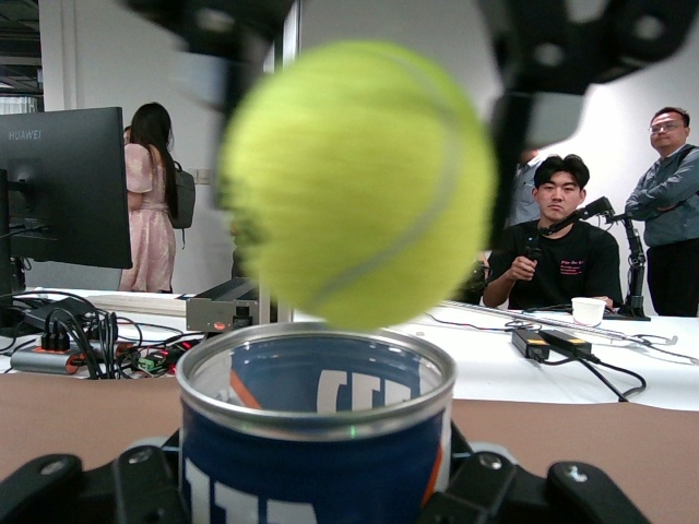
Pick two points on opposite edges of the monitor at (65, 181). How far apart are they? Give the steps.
True size ≈ 30.6 cm
Edges: (65, 110), (65, 262)
Apparent size = 262 - 110 = 152 px
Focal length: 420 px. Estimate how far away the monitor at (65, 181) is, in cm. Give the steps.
Depth = focal length * true size / apparent size = 420 * 30.6 / 152 = 84.6 cm
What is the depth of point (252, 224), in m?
0.12
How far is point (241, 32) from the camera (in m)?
0.13
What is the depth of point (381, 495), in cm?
8.7
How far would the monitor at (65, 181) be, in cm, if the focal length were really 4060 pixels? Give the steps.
Depth = focal length * true size / apparent size = 4060 * 30.6 / 152 = 817.3 cm
